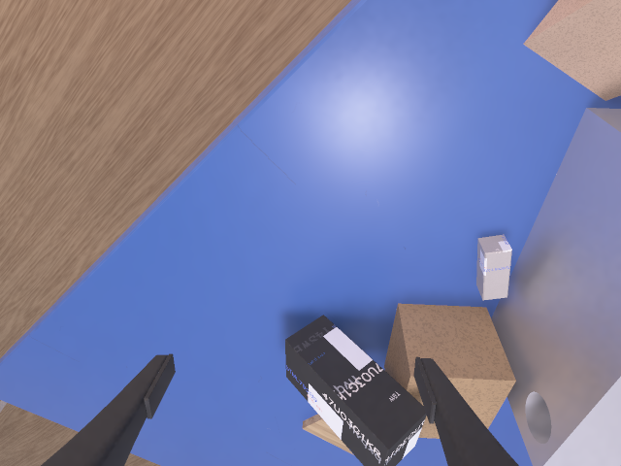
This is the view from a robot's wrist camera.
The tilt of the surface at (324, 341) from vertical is 0 deg.
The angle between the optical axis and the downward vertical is 38 deg.
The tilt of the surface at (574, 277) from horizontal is 90 deg.
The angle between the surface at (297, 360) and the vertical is 42 deg.
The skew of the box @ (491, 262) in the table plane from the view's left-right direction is 77 deg.
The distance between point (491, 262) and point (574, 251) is 58 mm.
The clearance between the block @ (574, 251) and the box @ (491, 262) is 7 mm.
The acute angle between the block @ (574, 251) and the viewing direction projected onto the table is 2 deg.
